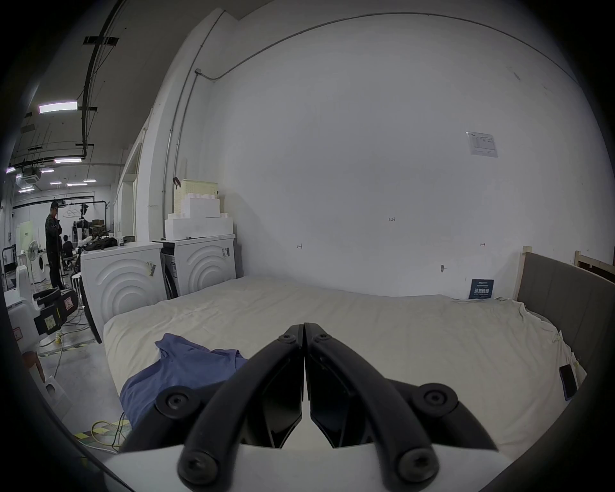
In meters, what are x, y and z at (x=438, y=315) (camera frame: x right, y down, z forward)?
(0.620, 0.330, 0.682)

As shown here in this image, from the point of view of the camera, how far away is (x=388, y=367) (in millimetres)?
438

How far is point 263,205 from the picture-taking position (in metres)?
1.465

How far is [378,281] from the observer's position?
1100mm

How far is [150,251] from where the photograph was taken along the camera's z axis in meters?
0.839

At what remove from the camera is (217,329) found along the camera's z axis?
642 millimetres

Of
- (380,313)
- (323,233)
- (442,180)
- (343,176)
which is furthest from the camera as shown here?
(323,233)

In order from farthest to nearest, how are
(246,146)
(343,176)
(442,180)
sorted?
(246,146) → (343,176) → (442,180)

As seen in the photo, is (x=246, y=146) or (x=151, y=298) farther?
(x=246, y=146)

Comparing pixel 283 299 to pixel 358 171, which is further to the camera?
pixel 358 171

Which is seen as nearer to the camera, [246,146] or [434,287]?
[434,287]

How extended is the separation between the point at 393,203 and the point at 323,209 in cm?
46.5

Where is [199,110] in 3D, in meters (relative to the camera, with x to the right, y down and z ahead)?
(-1.434, -1.798, 1.677)

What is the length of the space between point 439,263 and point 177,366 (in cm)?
134.7

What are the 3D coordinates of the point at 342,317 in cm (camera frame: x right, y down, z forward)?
(15.8, 32.3, 78.0)

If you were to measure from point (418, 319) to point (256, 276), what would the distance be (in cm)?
117.8

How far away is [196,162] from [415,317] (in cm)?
259.2

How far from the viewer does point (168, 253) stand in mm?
1032

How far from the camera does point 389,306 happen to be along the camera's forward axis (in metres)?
0.860

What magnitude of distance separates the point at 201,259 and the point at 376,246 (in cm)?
122.3

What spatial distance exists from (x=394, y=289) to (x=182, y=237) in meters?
1.473

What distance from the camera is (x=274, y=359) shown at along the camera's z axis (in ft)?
0.223

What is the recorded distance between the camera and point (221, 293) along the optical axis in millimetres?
1033
